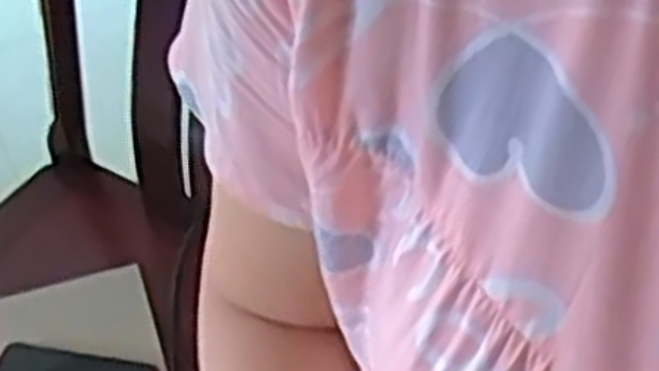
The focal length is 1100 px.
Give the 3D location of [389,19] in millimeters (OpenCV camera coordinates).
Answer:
(16, -44, 292)

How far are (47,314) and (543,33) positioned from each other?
968 mm

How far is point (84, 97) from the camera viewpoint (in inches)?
50.24

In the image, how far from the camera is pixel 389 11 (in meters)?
0.29

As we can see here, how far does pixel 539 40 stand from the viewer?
26.5 centimetres

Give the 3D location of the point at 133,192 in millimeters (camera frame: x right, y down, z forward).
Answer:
(-224, 8, 1265)

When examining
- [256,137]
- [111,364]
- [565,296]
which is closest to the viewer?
[565,296]

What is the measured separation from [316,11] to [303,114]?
34mm

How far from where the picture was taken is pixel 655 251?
0.26 metres

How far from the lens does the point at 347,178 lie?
0.33 metres

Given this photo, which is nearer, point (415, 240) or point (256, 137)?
point (415, 240)

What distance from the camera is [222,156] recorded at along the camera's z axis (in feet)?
1.24

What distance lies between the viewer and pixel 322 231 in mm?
360

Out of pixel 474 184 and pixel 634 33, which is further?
pixel 474 184

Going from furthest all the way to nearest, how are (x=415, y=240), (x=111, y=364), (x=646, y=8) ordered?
1. (x=111, y=364)
2. (x=415, y=240)
3. (x=646, y=8)

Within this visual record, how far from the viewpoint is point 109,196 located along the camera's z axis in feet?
4.13

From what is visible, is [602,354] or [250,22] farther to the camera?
[250,22]

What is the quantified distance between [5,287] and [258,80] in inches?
35.19

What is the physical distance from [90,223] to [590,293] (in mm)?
1013

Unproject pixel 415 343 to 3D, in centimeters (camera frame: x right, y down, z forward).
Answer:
(2.5, 4.6, 31.9)

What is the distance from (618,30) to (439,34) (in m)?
0.05

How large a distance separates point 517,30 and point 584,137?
0.03 meters

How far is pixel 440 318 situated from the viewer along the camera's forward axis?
31.0 centimetres
